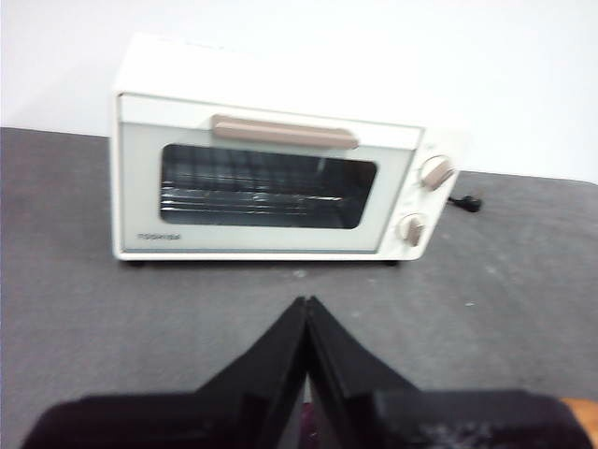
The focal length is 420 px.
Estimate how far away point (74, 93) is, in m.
0.682
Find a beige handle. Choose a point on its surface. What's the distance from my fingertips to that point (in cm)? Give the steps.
Where the fingertips would meet: at (309, 327), depth ≈ 12.3 cm
Beige handle: at (225, 126), depth ≈ 35.6 cm
Ahead = object depth - fingertip depth = 35.6 - 12.3 = 23.3 cm
Right of the fingertips ≈ -6.9 cm
Down from the fingertips ≈ -11.2 cm
Straight-line distance = √(ahead² + right² + down²) = √(23.3² + (-6.9)² + (-11.2)²) = 26.8 cm
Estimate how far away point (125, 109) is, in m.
0.354
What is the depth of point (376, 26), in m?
0.728
